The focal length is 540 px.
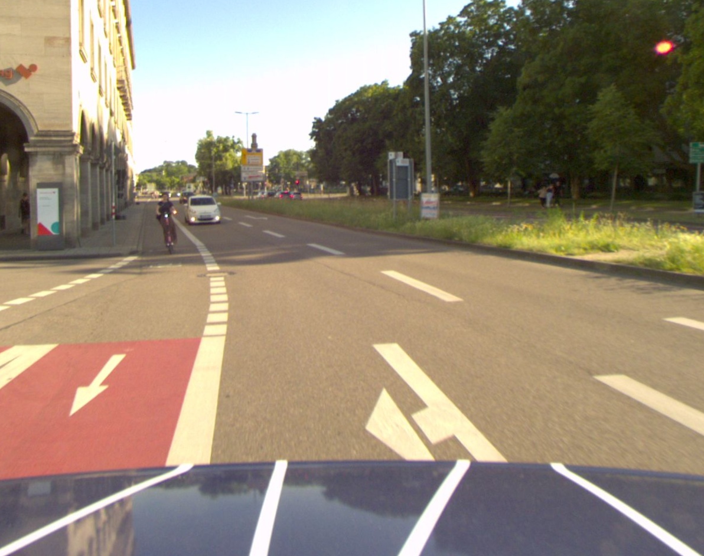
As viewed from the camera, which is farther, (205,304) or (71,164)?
(71,164)

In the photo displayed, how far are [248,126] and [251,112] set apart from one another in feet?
4.41

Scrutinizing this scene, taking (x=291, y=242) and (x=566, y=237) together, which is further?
(x=291, y=242)

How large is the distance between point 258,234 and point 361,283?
11.8 metres

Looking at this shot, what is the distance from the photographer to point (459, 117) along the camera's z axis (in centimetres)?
5027

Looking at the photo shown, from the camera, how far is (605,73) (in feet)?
133

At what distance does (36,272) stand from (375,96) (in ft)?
201

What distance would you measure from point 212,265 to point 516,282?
22.4 ft

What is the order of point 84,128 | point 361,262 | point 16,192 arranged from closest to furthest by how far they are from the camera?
point 361,262 < point 84,128 < point 16,192

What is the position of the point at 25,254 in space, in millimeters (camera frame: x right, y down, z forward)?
(-9285, -611, 14194)

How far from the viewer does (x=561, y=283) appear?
31.3 ft

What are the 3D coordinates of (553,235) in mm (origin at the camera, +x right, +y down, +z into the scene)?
(4853, -1141, 14110)

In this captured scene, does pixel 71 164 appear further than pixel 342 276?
Yes

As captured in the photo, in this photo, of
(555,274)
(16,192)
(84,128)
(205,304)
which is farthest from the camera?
(16,192)

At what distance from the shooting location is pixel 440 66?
4882cm

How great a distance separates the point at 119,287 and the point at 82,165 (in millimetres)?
10243

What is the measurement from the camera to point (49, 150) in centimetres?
1396

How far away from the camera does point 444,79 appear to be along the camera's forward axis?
172 feet

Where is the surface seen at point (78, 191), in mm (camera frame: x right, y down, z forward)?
(-8428, -2600, 15353)

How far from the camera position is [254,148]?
46.2 meters

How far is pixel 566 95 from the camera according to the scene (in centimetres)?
3857

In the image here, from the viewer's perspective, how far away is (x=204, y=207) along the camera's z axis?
26.6 m

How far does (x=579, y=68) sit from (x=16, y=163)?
1445 inches
